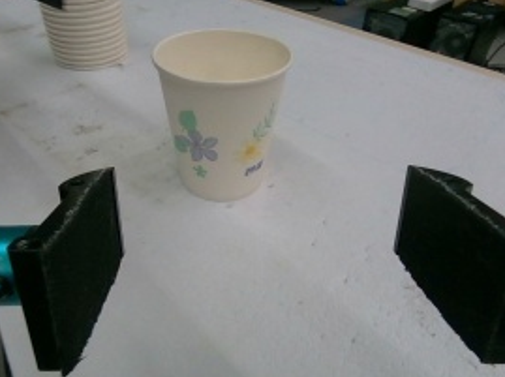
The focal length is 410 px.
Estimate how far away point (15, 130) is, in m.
0.302
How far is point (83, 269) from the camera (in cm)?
8.9
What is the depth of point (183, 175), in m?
0.250
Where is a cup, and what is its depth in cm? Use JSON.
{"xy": [222, 66], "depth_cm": 24.1}
